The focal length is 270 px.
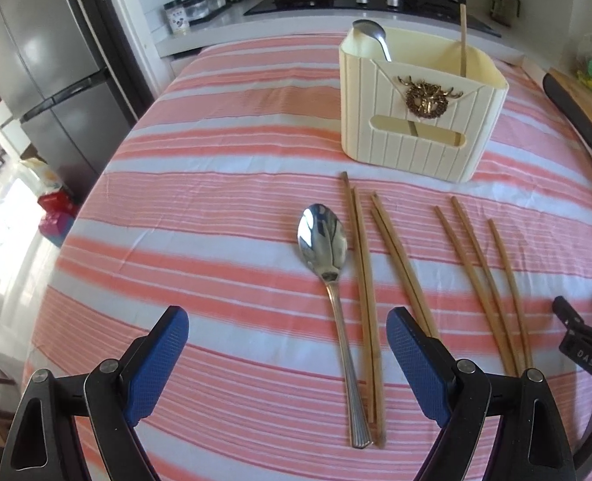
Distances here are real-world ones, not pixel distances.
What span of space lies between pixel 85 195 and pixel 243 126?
147.2cm

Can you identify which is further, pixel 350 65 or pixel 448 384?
pixel 350 65

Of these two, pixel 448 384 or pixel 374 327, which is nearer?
pixel 448 384

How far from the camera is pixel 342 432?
0.161 metres

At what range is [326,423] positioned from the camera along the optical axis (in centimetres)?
16.6

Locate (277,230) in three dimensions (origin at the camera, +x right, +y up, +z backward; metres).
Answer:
(-0.017, 0.009, -0.254)

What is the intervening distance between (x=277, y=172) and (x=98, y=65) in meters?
0.789

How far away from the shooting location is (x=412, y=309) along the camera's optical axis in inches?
7.95

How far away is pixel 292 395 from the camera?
18.0cm

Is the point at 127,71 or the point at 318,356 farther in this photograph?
the point at 127,71

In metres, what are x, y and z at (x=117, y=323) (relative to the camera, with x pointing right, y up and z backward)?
(-0.176, -0.083, -0.219)

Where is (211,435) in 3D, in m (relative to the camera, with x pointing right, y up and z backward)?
(-0.063, -0.152, -0.164)

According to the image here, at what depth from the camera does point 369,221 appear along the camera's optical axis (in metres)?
0.248

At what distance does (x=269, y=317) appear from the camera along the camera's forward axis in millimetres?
214

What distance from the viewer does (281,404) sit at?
0.580 feet

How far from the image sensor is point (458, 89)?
0.564ft

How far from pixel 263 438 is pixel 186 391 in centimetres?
7.3

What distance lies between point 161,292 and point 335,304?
0.521 feet

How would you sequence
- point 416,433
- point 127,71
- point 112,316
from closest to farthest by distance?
point 416,433, point 112,316, point 127,71

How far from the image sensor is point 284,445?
15.9 cm

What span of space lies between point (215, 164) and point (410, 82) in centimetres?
23.4

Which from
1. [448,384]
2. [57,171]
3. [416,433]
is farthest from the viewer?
[57,171]

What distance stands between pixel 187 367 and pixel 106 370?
0.151 meters
